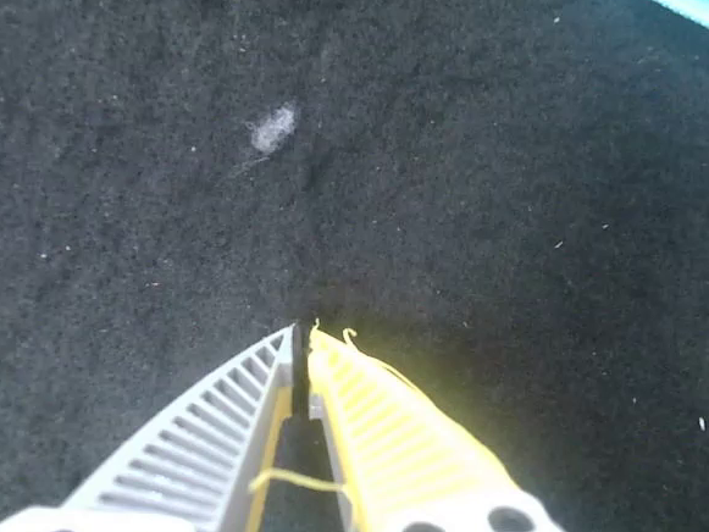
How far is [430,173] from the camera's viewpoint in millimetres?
141

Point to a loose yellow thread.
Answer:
(299, 480)

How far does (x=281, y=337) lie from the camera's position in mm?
124

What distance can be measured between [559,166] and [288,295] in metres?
0.08

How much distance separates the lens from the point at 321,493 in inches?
5.20

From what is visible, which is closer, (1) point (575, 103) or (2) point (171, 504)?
(2) point (171, 504)

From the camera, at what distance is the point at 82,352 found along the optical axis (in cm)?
13.1

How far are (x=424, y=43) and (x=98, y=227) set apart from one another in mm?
94

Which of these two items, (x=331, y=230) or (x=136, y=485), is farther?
(x=331, y=230)

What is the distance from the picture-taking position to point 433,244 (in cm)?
14.0

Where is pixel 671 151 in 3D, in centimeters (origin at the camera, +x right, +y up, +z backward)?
(8.3, 3.0, -14.6)

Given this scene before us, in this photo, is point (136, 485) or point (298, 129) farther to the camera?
point (298, 129)

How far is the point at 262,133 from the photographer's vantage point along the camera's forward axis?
13.9cm

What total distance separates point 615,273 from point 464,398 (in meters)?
0.05

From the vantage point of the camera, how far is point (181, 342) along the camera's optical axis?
13.3cm

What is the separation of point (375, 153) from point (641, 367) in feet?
0.28

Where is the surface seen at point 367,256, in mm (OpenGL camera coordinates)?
(3, 2, -138)

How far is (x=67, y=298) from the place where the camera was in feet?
0.43
